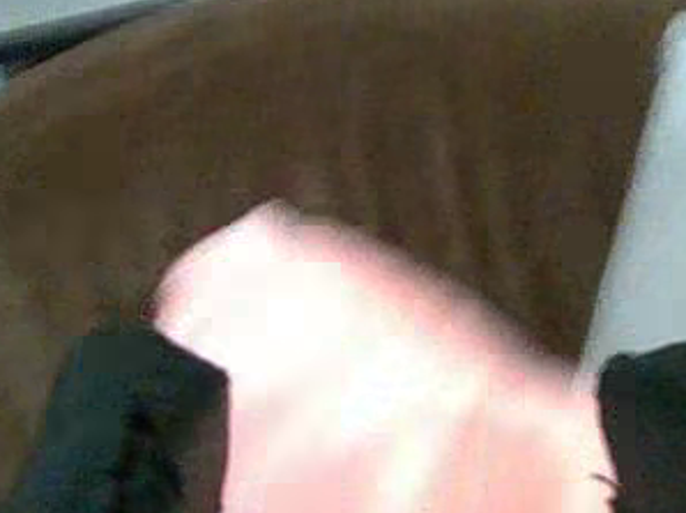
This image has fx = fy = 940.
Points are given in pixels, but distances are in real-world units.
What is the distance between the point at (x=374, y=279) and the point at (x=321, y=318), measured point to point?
2.4 centimeters
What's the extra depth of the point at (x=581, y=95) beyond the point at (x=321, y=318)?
20.9 centimeters
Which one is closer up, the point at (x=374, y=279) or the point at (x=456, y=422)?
the point at (x=456, y=422)
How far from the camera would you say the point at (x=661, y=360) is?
9.1 centimeters
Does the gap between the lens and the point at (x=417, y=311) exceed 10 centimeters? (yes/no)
yes
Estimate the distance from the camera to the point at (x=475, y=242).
51.3 centimeters
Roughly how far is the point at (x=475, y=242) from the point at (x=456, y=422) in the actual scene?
31.8 centimeters
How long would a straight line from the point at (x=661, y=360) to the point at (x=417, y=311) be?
17.6 centimeters
